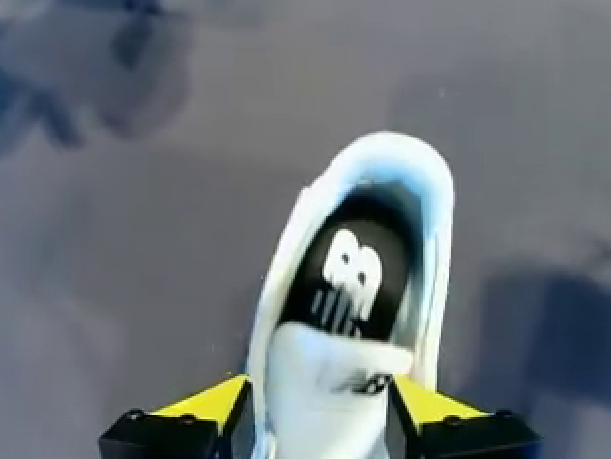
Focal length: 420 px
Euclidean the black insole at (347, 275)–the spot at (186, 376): 4.7 in.
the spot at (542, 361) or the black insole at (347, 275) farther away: The spot at (542, 361).
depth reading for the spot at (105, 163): 10.5 in.
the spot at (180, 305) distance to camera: 9.8 in.
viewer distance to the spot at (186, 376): 9.4 in.
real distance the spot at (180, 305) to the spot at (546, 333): 9.6 in.
